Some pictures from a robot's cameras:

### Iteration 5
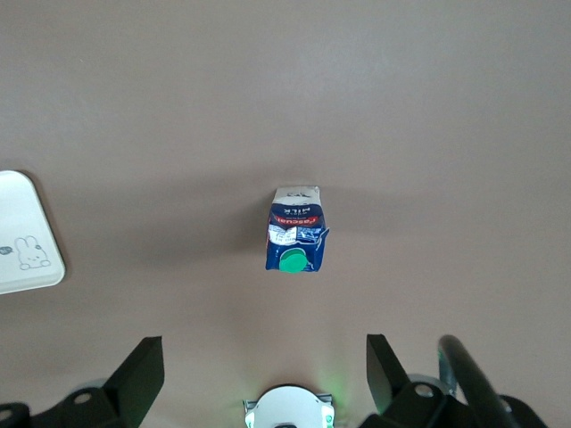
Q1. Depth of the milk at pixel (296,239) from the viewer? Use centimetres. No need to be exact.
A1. Approx. 41 cm

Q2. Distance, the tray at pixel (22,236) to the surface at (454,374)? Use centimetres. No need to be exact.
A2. Approx. 74 cm

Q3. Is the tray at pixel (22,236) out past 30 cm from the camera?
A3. Yes


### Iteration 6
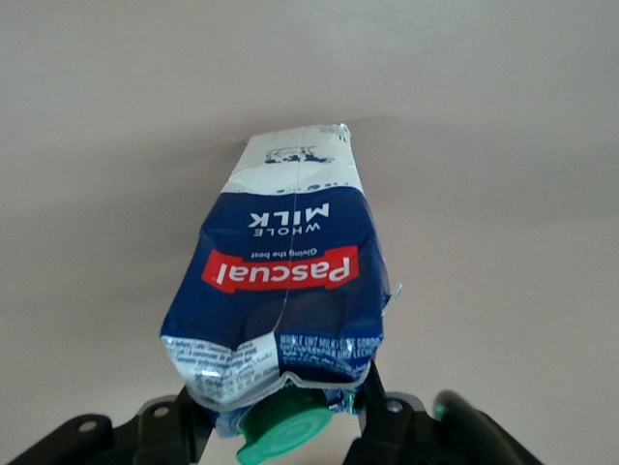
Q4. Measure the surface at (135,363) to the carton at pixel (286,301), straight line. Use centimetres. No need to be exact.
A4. Approx. 40 cm

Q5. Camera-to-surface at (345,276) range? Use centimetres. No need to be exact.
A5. Approx. 12 cm

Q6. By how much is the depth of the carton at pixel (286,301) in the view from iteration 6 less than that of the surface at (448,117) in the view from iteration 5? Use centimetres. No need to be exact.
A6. 45 cm

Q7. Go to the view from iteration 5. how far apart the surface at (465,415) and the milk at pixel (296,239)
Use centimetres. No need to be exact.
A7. Approx. 32 cm

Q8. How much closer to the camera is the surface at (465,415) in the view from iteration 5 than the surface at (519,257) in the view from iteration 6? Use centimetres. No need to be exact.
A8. 28 cm

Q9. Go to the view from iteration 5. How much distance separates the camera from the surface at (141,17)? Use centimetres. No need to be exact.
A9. Approx. 53 cm

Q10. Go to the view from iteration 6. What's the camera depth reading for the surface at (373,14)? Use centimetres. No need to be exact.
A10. Approx. 29 cm

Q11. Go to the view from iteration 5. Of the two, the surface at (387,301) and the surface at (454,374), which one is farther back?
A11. The surface at (387,301)

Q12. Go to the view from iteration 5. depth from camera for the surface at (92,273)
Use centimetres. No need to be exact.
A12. Approx. 65 cm

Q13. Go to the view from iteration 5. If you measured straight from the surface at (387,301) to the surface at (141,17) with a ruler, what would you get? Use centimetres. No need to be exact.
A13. Approx. 64 cm

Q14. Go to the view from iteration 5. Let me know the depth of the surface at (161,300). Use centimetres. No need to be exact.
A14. Approx. 66 cm

